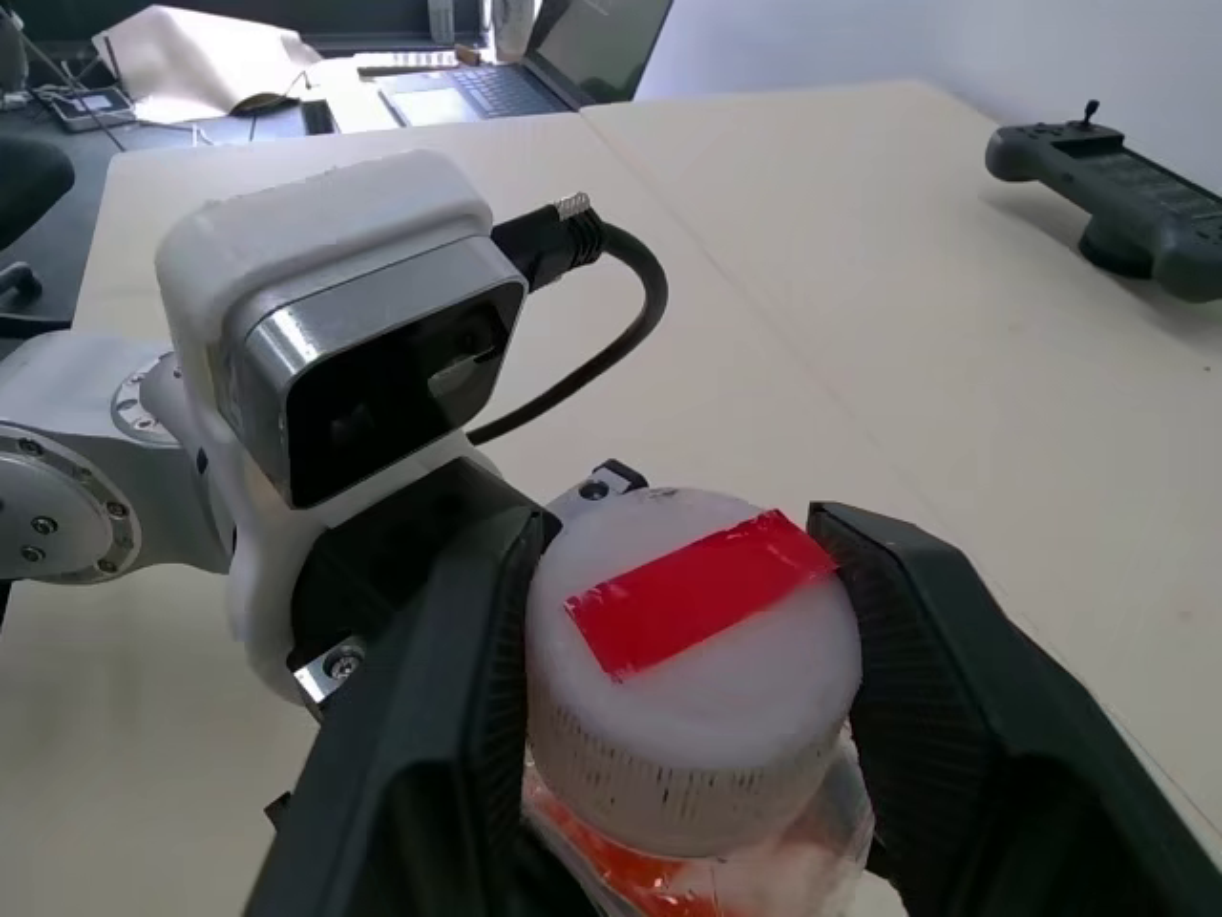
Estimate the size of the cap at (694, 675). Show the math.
True size ≈ 4.1 cm
Edge pixels: (694, 490), (694, 854)
Size in the image = 854 - 490 = 364 px
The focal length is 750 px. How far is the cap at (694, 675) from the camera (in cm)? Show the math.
Depth = focal length * true size / size in the image = 750 * 4.1 / 364 = 8.4 cm
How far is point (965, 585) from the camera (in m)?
0.07
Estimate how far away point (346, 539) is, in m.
0.14
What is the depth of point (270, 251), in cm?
10.1
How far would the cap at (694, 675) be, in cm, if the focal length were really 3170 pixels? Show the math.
Depth = focal length * true size / size in the image = 3170 * 4.1 / 364 = 35.7 cm
